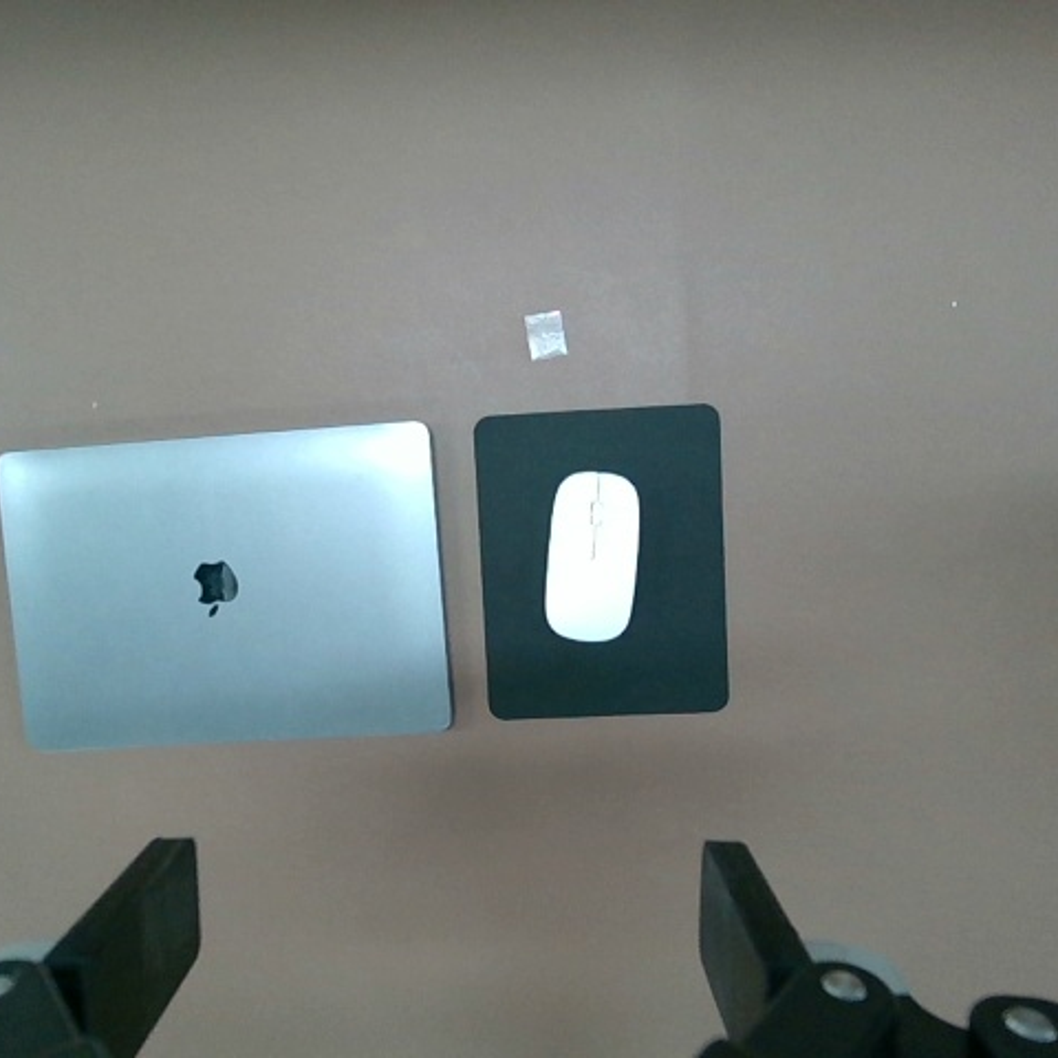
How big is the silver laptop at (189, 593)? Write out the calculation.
True size ≈ 30.1 cm
Edges: (11, 607), (440, 574)
Size in pixels = √((440 - 11)² + (607 - 574)²) = 430 px
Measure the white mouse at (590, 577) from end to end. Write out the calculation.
True size ≈ 11.1 cm
Edges: (585, 640), (599, 473)
Size in pixels = √((599 - 585)² + (640 - 473)²) = 168 px
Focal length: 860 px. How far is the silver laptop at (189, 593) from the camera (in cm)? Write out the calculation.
Depth = focal length · true size / size in pixels = 860 · 30.1 / 430 = 60.2 cm
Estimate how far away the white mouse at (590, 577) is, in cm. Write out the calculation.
Depth = focal length · true size / size in pixels = 860 · 11.1 / 168 = 56.8 cm
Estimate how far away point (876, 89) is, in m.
0.54
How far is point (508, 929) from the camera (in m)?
0.60
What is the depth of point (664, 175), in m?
0.55
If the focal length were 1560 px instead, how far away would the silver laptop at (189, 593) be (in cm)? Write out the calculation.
Depth = focal length · true size / size in pixels = 1560 · 30.1 / 430 = 109.2 cm
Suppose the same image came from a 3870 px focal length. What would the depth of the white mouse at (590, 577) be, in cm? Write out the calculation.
Depth = focal length · true size / size in pixels = 3870 · 11.1 / 168 = 255.7 cm
